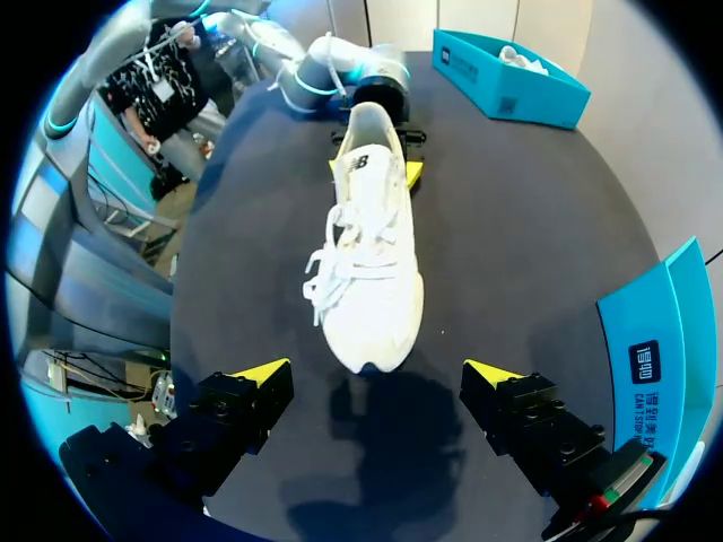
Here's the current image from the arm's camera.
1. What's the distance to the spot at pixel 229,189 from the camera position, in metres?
Approximately 0.359 metres.
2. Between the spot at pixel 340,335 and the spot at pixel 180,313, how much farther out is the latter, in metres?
It's 0.078 metres deeper.
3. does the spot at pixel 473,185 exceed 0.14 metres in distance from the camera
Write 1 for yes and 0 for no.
1
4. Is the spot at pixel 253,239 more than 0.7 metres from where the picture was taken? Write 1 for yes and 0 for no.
0
